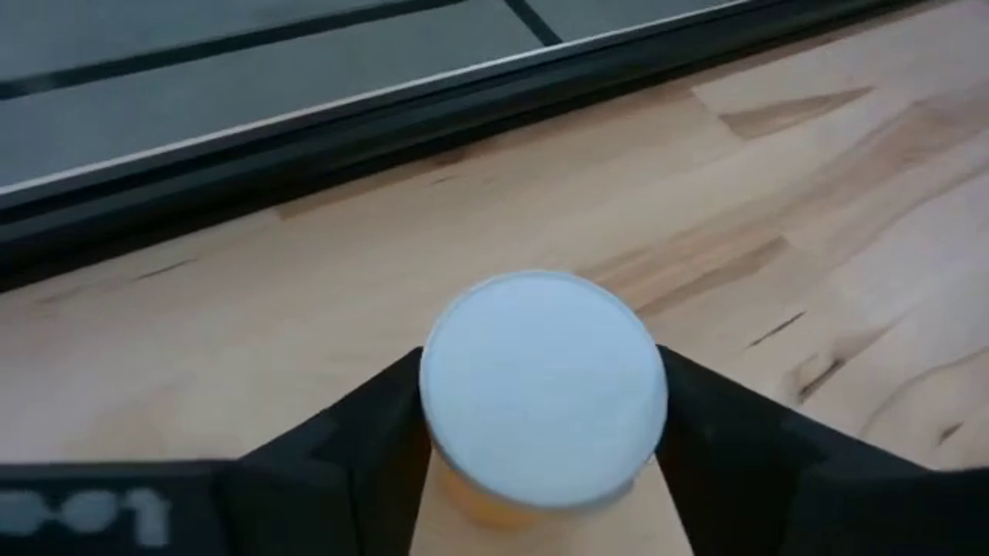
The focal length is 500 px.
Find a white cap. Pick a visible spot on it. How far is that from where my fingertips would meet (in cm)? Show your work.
Where the fingertips would meet: at (544, 370), depth ≈ 11.0 cm
White cap: at (540, 385), depth ≈ 8.6 cm
Ahead = object depth - fingertip depth = 8.6 - 11.0 = -2.4 cm
Right of the fingertips ≈ -0.3 cm
Down from the fingertips ≈ -0.1 cm
Distance = √(ahead² + right² + down²) = √((-2.4)² + (-0.3)² + (-0.1)²) = 2.4 cm
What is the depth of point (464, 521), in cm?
13.7
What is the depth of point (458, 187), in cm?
19.9
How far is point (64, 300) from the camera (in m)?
0.16
